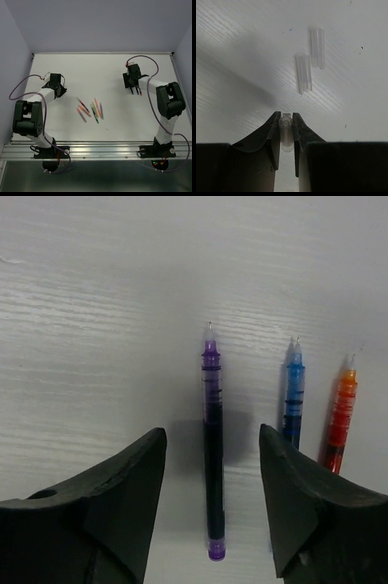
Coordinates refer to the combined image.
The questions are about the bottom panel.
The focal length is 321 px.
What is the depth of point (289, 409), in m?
0.158
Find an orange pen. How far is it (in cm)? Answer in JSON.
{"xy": [340, 414], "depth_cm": 16.2}
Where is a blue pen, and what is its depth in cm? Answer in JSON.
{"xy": [293, 394], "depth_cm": 15.6}
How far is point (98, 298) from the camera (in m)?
0.138
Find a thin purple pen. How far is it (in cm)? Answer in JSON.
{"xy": [213, 463], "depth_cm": 15.7}
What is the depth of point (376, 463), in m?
0.177
